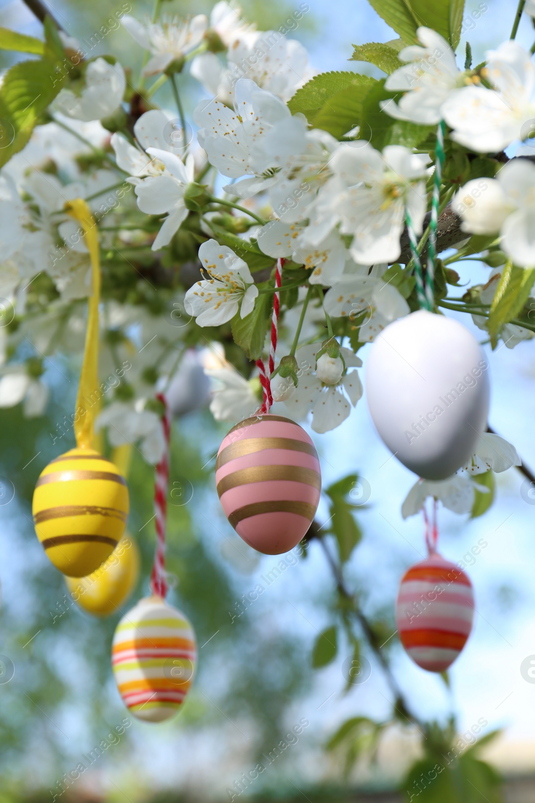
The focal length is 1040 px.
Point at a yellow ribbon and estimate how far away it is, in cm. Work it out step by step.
Position in the image: (91, 333)
Opposite edges: (84, 201), (87, 446)
Span in pixels = √((87 - 84)² + (446 - 201)²) = 245 px
Real span ≈ 8.1 cm
Distance = focal length · real span / span in pixels = 1040 · 8.1 / 245 = 34.4 cm
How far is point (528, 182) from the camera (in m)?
0.23
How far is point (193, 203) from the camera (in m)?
0.33
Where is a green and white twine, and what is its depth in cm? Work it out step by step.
Position in the image: (433, 223)
Opposite edges: (420, 307), (441, 120)
Span in pixels = √((441 - 420)² + (307 - 120)²) = 188 px
Real span ≈ 4.5 cm
Distance = focal length · real span / span in pixels = 1040 · 4.5 / 188 = 24.9 cm
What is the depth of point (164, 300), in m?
0.51
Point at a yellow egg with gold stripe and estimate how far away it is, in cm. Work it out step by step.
Position in the image: (80, 510)
Opposite edges: (75, 576), (83, 449)
Span in pixels = √((83 - 75)² + (576 - 449)²) = 127 px
Real span ≈ 3.9 cm
Distance = focal length · real span / span in pixels = 1040 · 3.9 / 127 = 31.9 cm
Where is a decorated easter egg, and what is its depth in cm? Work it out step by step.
Position in the image: (428, 392)
Opposite edges: (419, 311), (439, 478)
Span in pixels = √((439 - 419)² + (478 - 311)²) = 168 px
Real span ≈ 4.0 cm
Distance = focal length · real span / span in pixels = 1040 · 4.0 / 168 = 24.8 cm
